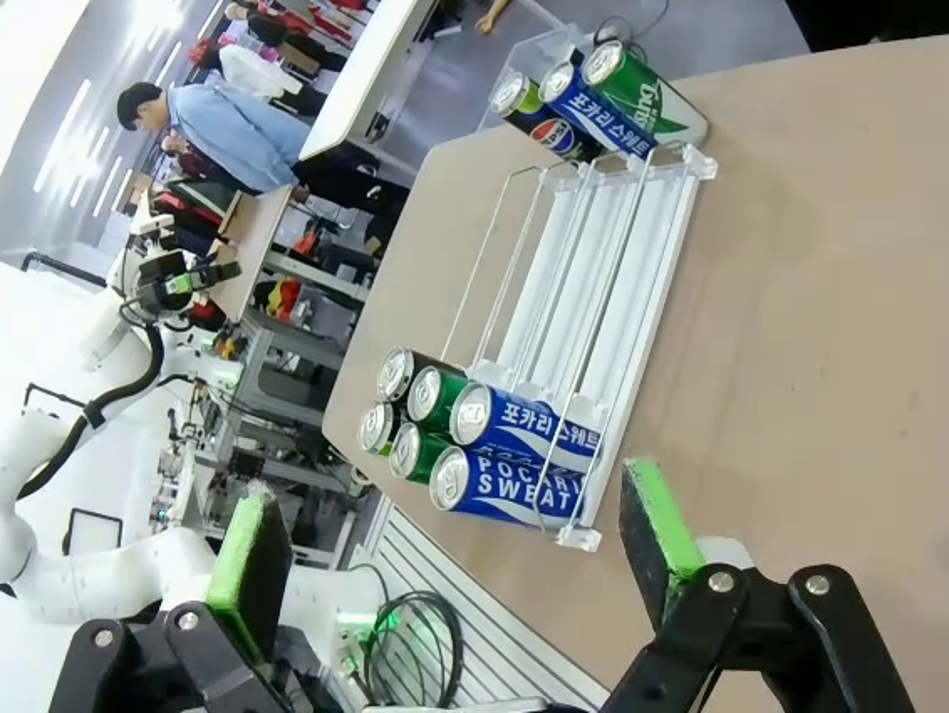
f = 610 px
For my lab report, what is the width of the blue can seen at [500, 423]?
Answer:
Approx. 5.0 cm.
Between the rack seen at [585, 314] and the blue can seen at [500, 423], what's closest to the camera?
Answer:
The blue can.
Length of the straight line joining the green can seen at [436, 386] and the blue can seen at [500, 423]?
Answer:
Approx. 9.3 cm.
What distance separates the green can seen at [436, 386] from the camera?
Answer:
Approx. 53.6 cm.
